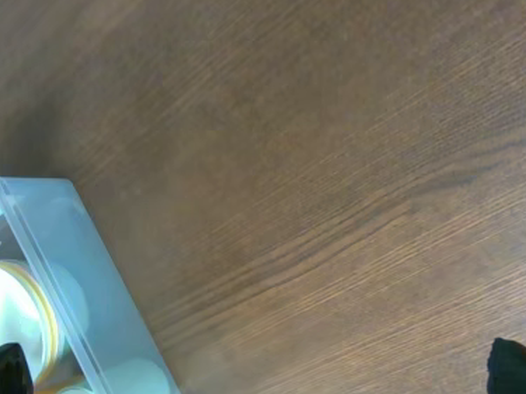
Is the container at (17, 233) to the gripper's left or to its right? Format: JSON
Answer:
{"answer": "left"}
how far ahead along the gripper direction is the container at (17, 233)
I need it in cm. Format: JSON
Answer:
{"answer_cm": 23.5}
